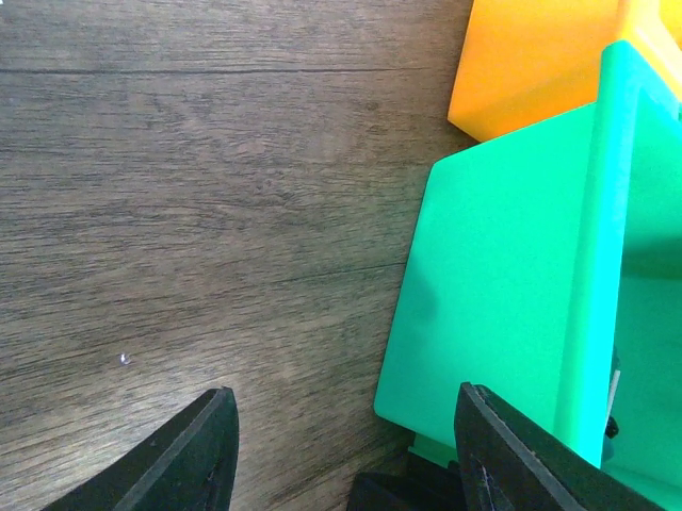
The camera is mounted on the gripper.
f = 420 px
**If something struck the green plastic bin at <526, 260> on its left as seen in the photo, would the green plastic bin at <526, 260> move toward the middle or the edge of the frame?**
the edge

**Compared with the right side of the image, does the left side show more or less of the orange bin at <529, 64>?**
less

